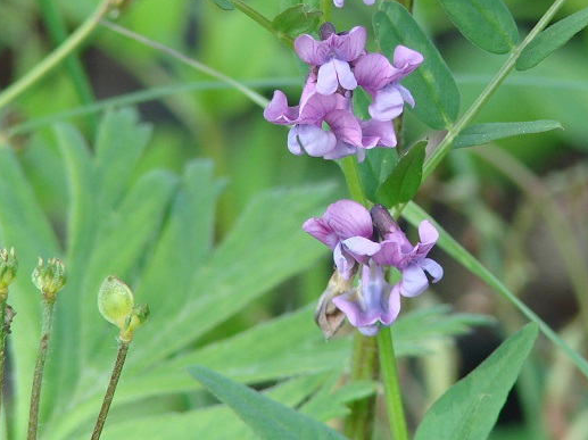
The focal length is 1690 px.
In the real world, the longest dimension of the purple flower @ (410, 256) is about 1.3 cm.
The real-world width of the purple flower @ (410, 256) is close to 0.9 cm.
